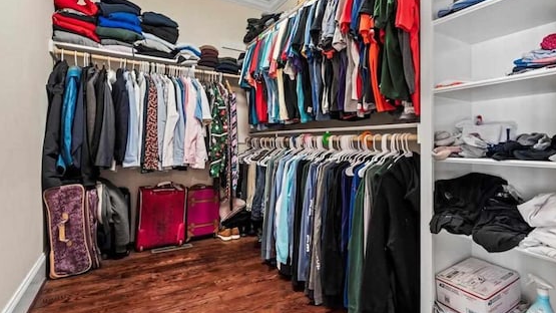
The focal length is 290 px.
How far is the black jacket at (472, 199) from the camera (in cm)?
123.6
